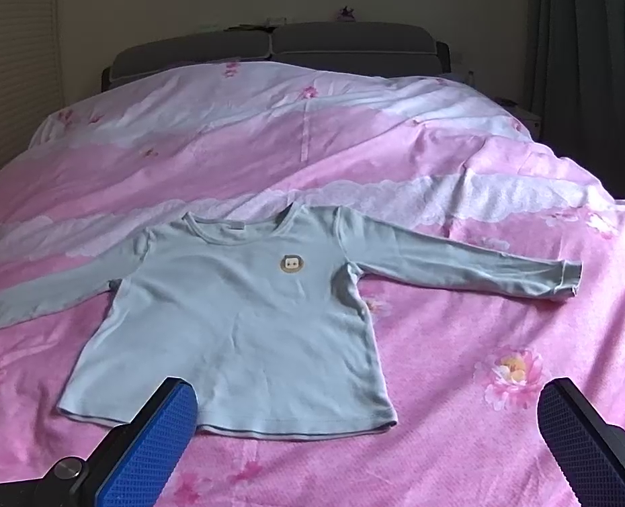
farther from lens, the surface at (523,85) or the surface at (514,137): the surface at (523,85)
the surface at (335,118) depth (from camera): 80.7 cm
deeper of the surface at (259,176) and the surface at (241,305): the surface at (259,176)
